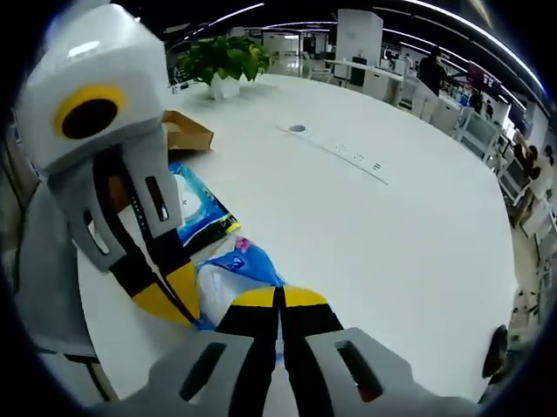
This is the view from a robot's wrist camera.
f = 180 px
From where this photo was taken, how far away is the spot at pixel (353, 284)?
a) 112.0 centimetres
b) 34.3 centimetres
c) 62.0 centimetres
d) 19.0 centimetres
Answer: d) 19.0 centimetres
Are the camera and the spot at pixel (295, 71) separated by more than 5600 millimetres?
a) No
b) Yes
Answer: a) No
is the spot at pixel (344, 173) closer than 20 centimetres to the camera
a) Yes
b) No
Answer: b) No
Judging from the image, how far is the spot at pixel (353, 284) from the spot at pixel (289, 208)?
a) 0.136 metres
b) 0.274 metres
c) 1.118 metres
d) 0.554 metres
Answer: a) 0.136 metres
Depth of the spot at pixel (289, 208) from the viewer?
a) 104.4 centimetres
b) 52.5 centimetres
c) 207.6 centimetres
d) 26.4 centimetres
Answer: d) 26.4 centimetres
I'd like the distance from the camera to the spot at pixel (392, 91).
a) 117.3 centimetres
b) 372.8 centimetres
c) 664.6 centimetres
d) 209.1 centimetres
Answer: d) 209.1 centimetres
